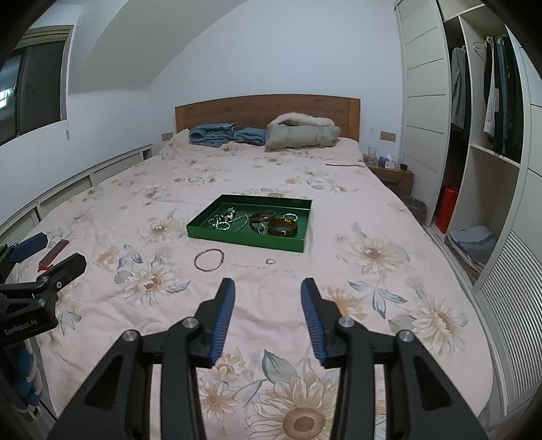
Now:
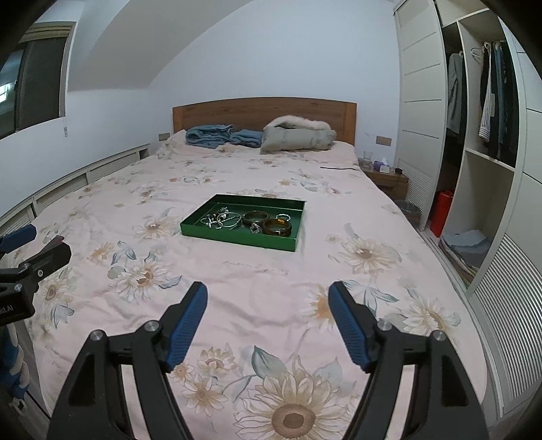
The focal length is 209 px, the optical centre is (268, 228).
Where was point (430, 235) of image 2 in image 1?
[436, 231]
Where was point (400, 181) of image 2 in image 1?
[405, 177]
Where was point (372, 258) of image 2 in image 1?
[380, 258]
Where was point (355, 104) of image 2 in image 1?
[358, 100]
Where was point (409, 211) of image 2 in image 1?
[415, 207]
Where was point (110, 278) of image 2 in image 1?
[117, 283]
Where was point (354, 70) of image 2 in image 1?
[357, 65]
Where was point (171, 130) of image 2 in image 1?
[174, 130]
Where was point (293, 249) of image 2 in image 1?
[301, 250]
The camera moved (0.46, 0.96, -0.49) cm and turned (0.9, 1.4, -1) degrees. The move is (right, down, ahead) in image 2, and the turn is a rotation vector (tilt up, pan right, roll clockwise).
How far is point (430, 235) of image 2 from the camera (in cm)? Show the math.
Match in image 1: (436, 231)
Lens distortion: too large to triangulate
Depth ~ 121.6 cm
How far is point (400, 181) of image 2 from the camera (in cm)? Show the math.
Match in image 1: (405, 177)
Lens distortion: too large to triangulate
Depth ~ 147.2 cm
